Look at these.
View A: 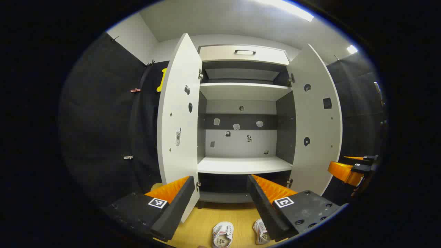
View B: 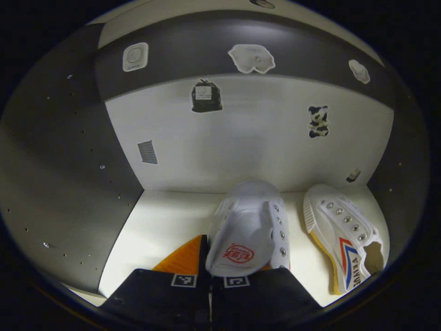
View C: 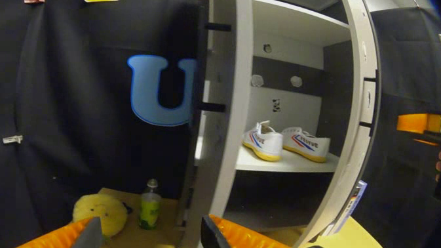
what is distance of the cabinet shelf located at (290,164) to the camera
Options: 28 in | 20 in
20 in
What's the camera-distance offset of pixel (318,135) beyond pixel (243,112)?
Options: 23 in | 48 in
23 in
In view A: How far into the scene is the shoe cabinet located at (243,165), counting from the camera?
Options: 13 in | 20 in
20 in
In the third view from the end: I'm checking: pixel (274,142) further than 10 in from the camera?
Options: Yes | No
Yes
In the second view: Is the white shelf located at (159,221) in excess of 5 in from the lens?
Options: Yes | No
Yes
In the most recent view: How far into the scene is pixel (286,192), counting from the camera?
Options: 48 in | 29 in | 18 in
29 in
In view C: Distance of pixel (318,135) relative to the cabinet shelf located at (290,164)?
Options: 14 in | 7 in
14 in
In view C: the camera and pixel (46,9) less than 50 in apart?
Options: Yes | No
Yes
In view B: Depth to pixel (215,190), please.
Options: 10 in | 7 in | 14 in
10 in
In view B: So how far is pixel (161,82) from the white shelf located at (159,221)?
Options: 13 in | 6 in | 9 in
9 in
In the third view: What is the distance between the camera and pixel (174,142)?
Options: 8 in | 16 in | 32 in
32 in
